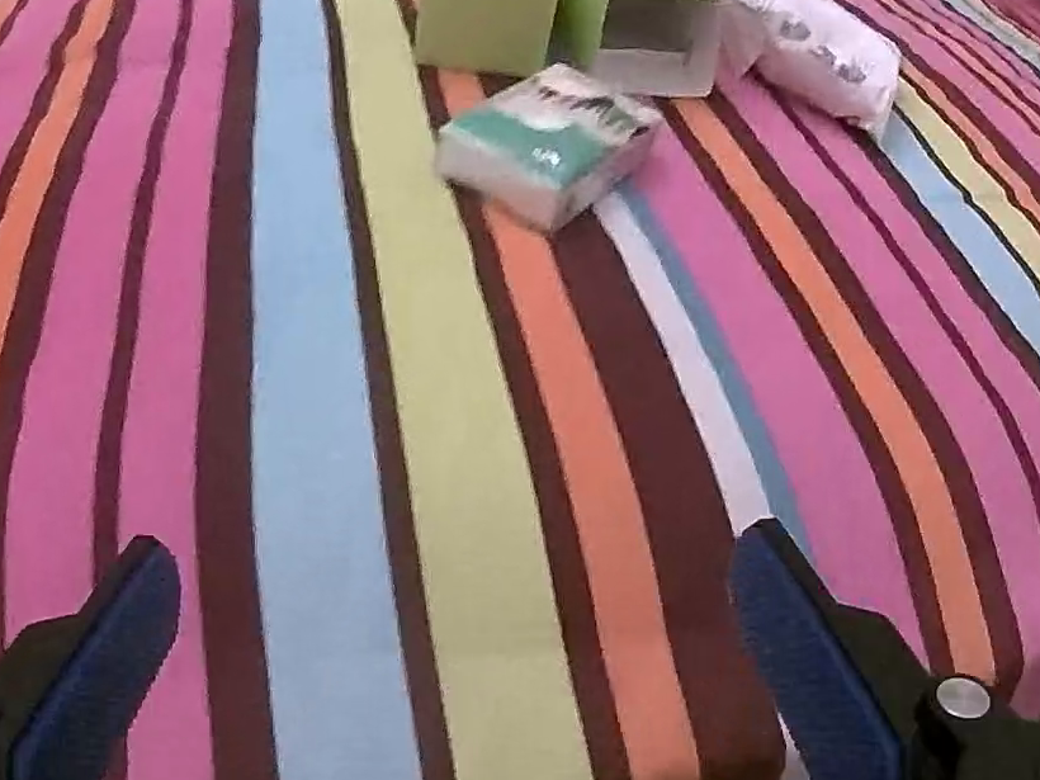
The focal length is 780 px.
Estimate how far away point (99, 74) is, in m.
0.31
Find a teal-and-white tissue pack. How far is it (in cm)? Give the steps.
Location: (552, 145)
Endpoints: (481, 103), (618, 182)
Size in pixels = √((618 − 481)² + (182 − 103)²) = 158 px
Real size ≈ 5.5 cm
Distance = focal length × real size ÷ size in pixels = 780 × 5.5 ÷ 158 = 27.2 cm
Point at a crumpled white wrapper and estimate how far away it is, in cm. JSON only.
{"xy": [803, 41], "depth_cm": 30.3}
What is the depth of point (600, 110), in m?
0.27
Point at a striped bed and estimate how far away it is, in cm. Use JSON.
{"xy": [226, 282], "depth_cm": 23.0}
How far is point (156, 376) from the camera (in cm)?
20.6
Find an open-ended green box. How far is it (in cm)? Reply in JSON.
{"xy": [644, 15], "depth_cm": 29.9}
